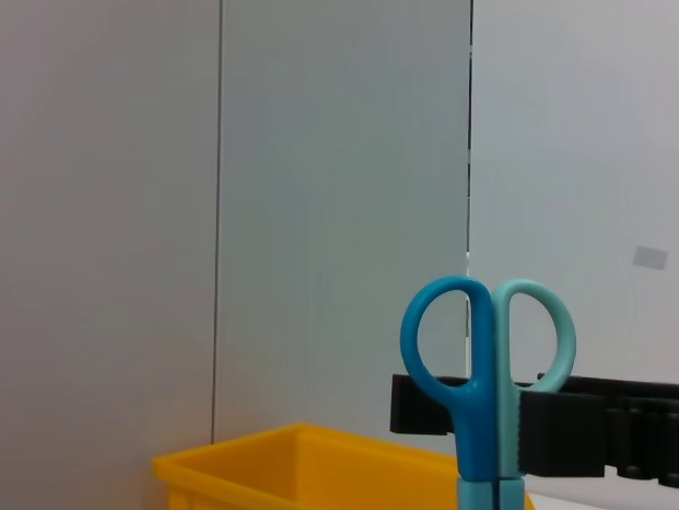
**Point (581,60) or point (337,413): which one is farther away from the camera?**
That would be point (581,60).

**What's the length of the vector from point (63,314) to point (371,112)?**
They're about 35.7 centimetres apart.

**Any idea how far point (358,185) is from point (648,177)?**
My estimate is 30.4 centimetres.

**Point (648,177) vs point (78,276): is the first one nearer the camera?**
Nope.

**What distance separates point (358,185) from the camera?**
The depth is 62.0 centimetres.

